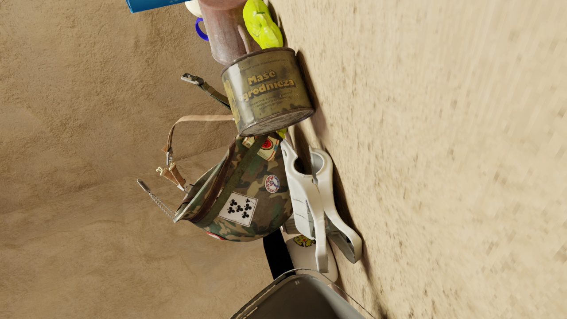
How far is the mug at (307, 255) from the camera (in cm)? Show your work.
Edges: (283, 232), (336, 280)
Actual span ≈ 12.4 cm
Span in pixels = √((336 − 283)² + (280 − 232)²) = 72 px
Focal length ≈ 410 px
Depth = focal length × actual span / span in pixels = 410 × 12.4 / 72 = 70.6 cm
